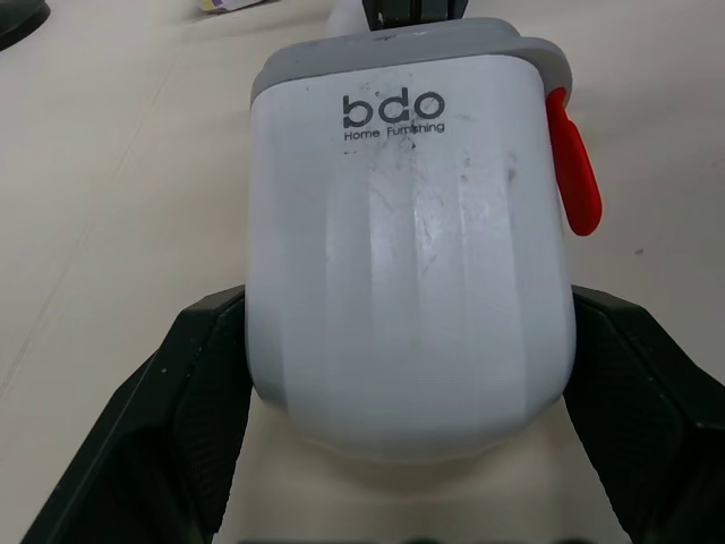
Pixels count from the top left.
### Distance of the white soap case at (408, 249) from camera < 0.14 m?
Yep

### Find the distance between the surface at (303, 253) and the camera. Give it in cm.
7.9 cm

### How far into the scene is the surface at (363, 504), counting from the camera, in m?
0.090 m

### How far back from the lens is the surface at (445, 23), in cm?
8.9 cm

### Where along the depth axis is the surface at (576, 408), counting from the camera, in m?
0.081 m

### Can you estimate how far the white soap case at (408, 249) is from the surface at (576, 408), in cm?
4.3 cm

